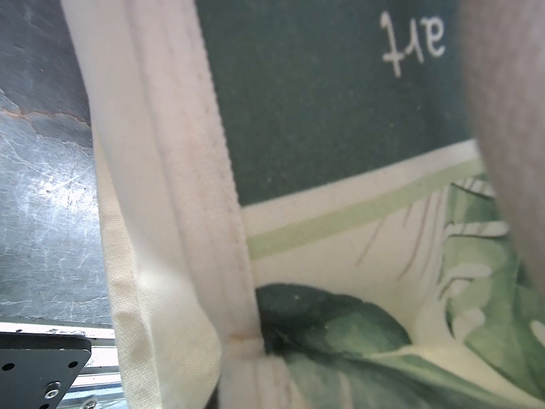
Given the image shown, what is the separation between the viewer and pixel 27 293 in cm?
14.5

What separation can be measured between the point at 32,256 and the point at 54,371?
0.315 ft

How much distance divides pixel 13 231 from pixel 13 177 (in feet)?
0.108

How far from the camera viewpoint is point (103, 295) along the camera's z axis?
7.04 inches

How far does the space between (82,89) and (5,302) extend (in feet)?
0.468

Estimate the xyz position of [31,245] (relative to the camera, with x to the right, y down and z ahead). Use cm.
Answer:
(-15.7, 2.5, 13.6)

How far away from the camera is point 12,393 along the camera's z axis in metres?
0.155

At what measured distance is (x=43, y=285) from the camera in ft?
0.488

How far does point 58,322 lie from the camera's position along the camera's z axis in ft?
0.541

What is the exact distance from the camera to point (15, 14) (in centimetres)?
9.7

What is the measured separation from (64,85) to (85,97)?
0.41 inches

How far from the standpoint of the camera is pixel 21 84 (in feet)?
0.351

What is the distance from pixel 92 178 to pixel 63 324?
0.117 m

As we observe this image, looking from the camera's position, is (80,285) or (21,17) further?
(80,285)

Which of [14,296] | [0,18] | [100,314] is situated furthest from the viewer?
[100,314]

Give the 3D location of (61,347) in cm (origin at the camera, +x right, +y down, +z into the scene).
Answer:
(-16.4, 10.4, 16.6)

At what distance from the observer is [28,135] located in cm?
11.6

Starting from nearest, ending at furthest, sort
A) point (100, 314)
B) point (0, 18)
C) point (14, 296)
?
point (0, 18) < point (14, 296) < point (100, 314)

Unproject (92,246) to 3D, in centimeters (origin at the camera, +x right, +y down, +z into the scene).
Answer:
(-13.3, 2.9, 15.9)

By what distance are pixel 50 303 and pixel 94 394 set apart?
0.113 m

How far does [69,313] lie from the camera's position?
0.549ft
